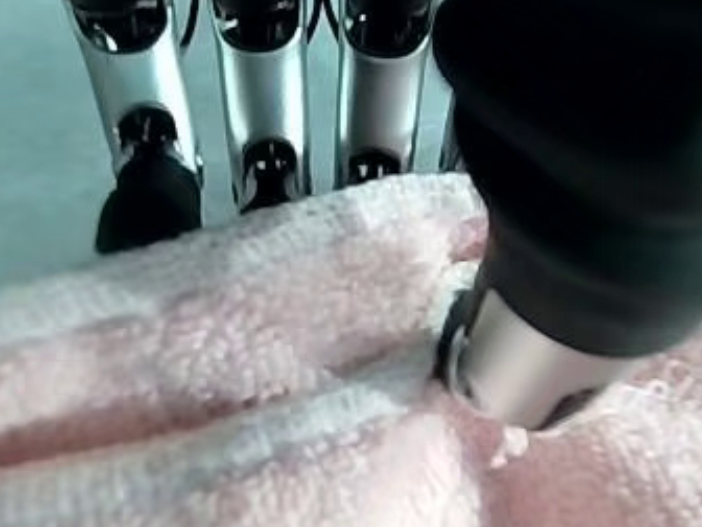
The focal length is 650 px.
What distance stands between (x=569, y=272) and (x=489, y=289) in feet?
0.082

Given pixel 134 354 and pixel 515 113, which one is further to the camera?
pixel 134 354

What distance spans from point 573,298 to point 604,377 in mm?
27

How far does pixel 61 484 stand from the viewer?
122 mm

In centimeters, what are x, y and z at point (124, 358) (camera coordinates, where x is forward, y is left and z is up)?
(12.6, 4.4, -1.8)

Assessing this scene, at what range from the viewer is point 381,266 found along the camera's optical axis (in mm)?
121

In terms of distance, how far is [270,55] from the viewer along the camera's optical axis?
140 mm

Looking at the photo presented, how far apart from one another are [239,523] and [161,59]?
95mm

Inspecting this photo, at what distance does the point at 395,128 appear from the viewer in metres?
0.148

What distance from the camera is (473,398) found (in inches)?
4.51

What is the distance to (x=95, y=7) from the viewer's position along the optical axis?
11.7 cm

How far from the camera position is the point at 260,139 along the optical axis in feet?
0.522

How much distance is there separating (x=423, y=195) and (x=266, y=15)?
0.152 feet

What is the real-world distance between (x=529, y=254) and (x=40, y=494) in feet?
0.334

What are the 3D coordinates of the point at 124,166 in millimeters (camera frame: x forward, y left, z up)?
(151, 53, 23)

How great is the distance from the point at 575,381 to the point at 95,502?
88mm

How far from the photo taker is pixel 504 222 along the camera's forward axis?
71mm

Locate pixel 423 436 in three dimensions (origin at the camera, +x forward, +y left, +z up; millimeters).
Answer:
(121, -13, -32)

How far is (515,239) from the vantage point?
0.233ft
